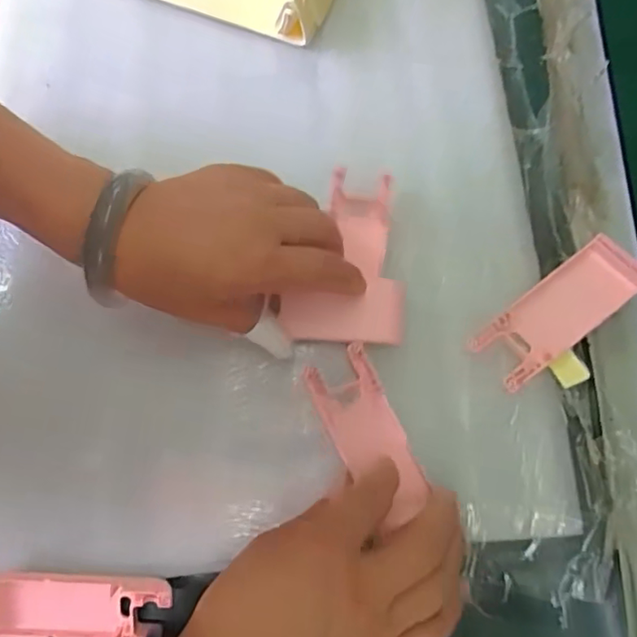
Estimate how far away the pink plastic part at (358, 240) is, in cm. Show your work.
Edge pixels: (339, 169), (339, 343)
Real size ≈ 10.7 cm
Size in pixels = 343 − 169 = 174 px
Focal length ≈ 560 px
Distance = focal length × real size ÷ size in pixels = 560 × 10.7 ÷ 174 = 34.4 cm
